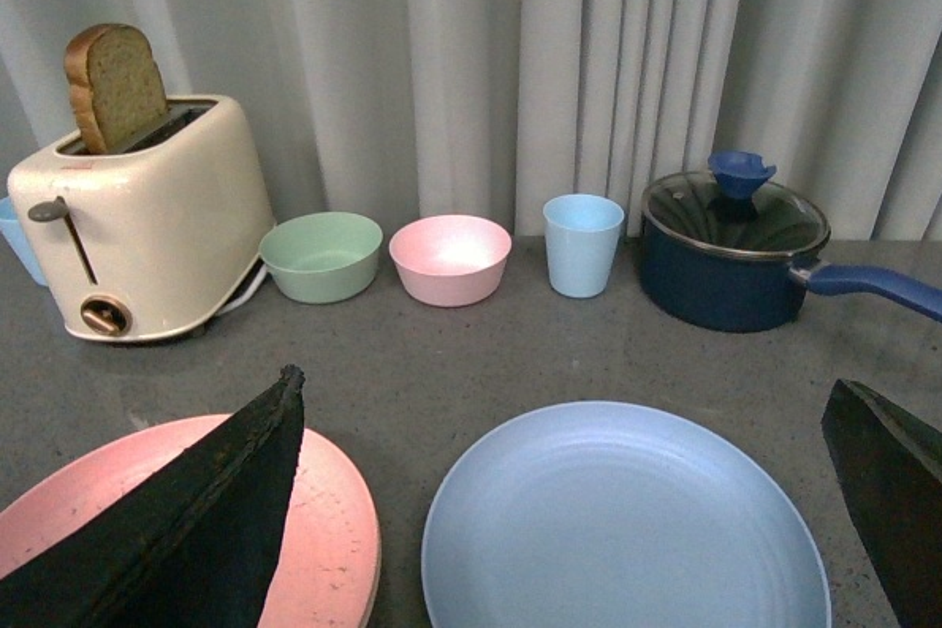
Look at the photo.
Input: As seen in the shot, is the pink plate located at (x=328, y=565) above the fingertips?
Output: No.
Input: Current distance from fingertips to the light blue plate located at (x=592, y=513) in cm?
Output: 33cm.
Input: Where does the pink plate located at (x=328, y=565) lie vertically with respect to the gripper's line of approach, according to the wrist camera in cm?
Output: Down by 26cm.
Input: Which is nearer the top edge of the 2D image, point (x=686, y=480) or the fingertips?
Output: The fingertips.
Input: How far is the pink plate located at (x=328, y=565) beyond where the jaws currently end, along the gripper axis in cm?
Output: 14cm.
